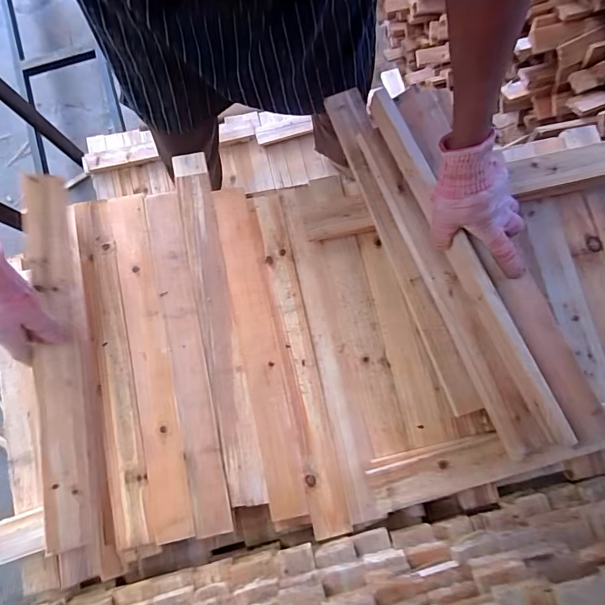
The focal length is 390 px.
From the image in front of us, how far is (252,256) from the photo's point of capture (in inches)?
23.60

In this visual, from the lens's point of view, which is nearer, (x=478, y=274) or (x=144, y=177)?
(x=478, y=274)

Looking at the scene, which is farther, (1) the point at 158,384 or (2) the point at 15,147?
(2) the point at 15,147

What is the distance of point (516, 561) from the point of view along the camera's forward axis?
412 millimetres

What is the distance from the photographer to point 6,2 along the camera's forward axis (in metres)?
1.783

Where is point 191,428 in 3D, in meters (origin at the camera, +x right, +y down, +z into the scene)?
(-0.156, 0.176, 0.552)

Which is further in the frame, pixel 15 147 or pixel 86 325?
pixel 15 147

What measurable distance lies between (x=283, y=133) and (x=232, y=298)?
790 mm

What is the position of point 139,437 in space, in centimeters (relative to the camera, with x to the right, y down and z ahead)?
(-22.6, 18.7, 54.5)

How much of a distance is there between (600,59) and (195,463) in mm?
1186

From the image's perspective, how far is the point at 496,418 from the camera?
1.707 ft

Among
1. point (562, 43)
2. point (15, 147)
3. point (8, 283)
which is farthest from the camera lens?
point (15, 147)

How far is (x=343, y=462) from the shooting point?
1.821ft

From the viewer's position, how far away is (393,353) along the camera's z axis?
1.906 feet

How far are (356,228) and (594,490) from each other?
0.472 meters

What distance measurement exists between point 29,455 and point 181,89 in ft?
1.965

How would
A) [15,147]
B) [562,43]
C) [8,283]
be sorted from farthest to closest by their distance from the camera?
1. [15,147]
2. [562,43]
3. [8,283]

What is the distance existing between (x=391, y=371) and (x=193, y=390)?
28.5 centimetres

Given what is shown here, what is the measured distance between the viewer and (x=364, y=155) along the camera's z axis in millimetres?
570

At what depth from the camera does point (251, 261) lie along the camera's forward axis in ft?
1.961

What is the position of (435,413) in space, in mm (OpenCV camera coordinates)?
(189, 158, 564)

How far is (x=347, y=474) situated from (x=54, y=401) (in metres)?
0.403

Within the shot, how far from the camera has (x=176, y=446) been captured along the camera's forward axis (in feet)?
1.790
